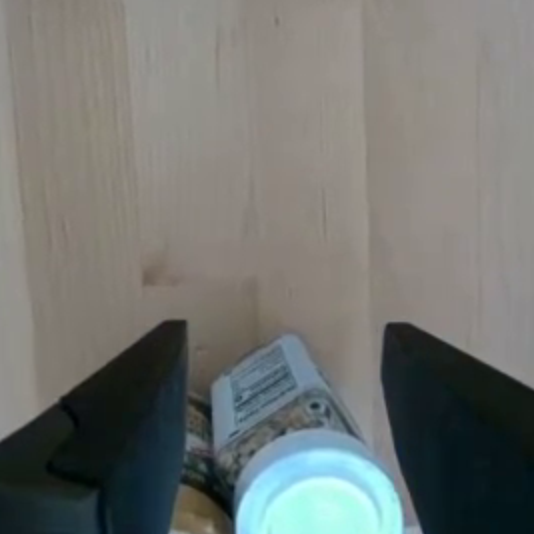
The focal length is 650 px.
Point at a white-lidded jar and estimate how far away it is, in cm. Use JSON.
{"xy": [317, 495], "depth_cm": 16.9}
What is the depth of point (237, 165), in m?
0.265
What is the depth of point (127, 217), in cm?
26.6
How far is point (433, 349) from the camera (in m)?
0.093
